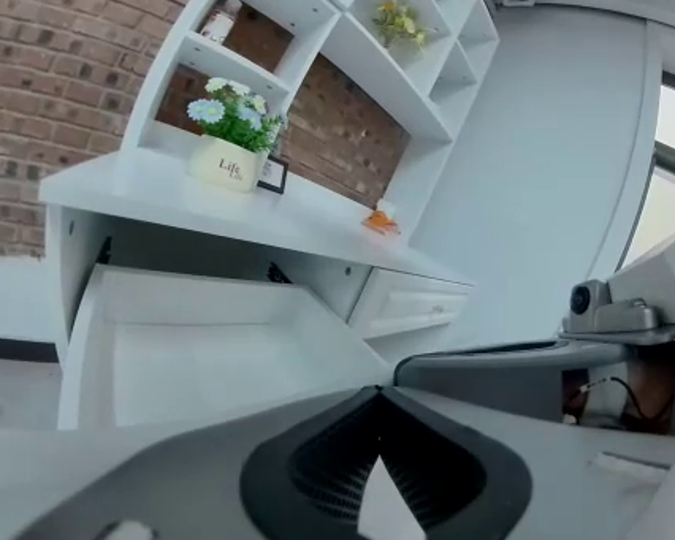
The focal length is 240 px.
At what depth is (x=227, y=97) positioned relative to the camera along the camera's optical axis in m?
0.33

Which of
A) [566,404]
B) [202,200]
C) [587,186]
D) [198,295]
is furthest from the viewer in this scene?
[587,186]

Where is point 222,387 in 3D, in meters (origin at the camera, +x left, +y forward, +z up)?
(0.144, 0.271, -0.142)

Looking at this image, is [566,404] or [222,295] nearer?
[566,404]

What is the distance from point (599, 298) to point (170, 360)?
0.41 m

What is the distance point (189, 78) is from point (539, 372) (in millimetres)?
934

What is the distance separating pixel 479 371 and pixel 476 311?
1.14m

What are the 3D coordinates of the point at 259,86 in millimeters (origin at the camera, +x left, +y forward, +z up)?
(206, 502, 445)

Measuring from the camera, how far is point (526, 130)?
2.984 ft

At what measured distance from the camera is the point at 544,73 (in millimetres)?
815

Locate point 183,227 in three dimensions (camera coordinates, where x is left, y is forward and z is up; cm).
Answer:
(13.2, 19.0, 3.6)

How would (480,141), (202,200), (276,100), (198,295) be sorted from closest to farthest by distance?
(202,200), (198,295), (276,100), (480,141)

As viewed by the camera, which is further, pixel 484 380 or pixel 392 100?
pixel 392 100

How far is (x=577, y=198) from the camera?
0.75 metres

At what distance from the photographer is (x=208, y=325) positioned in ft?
1.20

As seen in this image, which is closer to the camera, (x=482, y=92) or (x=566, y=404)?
(x=566, y=404)

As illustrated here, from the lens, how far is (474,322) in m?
1.03

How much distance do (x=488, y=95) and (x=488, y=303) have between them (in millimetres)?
1222

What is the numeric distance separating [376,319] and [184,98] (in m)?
0.81

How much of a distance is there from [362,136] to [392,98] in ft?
0.80

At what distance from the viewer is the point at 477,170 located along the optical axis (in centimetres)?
108.7

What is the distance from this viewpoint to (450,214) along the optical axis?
1167mm

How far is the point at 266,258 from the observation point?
2.084 feet
